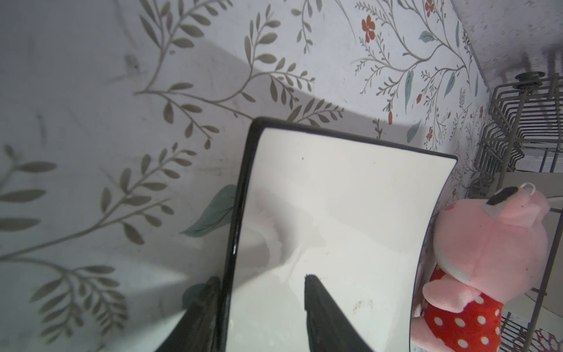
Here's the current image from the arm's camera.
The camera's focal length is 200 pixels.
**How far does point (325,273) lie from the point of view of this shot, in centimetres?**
13.2 cm from the camera.

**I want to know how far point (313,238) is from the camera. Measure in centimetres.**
Around 11.9 cm.

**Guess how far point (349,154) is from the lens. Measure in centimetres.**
Around 12.3 cm.

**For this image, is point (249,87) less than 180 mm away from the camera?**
yep

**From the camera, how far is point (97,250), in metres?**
Roughly 0.070 m.

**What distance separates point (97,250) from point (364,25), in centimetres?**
About 18.1 cm, straight-line.

